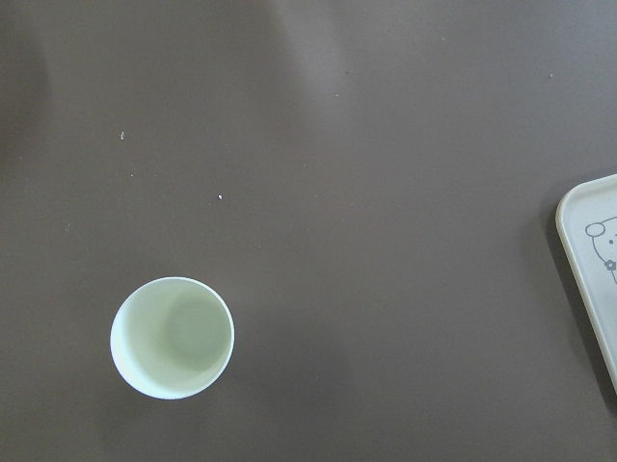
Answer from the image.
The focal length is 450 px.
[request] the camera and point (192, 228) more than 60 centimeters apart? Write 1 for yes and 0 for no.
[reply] 0
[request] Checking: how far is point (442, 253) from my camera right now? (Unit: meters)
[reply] ~0.384 meters
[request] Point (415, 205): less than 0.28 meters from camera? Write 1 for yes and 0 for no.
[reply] 0
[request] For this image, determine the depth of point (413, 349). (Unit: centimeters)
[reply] ~37.0 centimeters
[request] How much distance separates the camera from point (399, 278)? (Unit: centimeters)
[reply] ~37.9 centimeters
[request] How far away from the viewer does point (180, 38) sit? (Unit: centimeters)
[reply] ~40.1 centimeters
